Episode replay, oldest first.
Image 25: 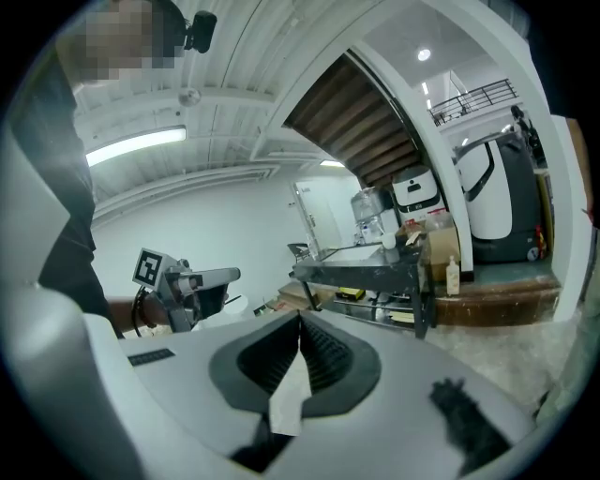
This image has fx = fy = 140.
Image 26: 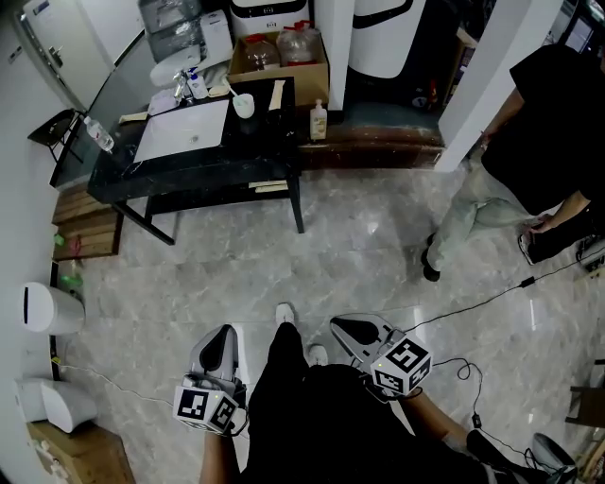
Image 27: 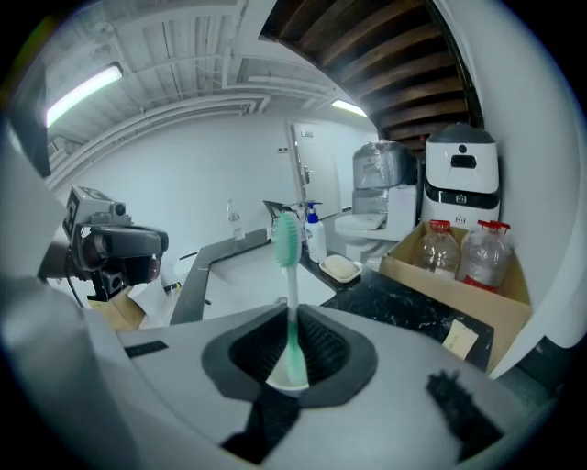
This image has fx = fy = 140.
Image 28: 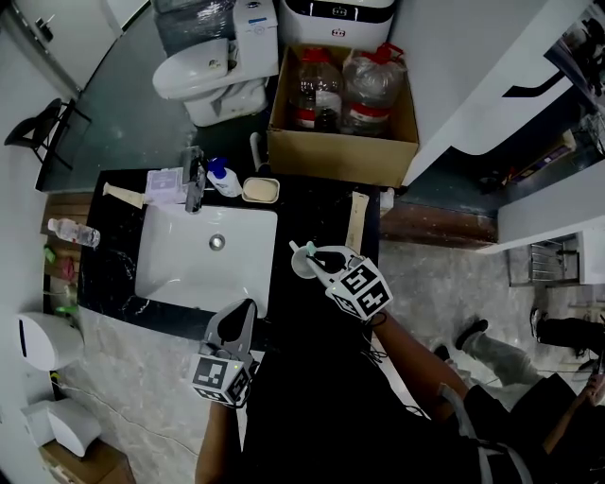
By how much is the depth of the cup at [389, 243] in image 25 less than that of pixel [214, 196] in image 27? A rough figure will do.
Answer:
1.2 meters
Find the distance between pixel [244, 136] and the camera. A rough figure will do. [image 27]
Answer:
2.0 meters
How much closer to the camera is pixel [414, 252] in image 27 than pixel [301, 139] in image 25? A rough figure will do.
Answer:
1.6 meters
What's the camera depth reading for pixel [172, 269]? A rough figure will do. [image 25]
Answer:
0.2 meters
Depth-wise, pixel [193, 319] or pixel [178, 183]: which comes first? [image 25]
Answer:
Pixel [193, 319]
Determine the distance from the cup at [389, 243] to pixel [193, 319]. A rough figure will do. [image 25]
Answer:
0.9 meters
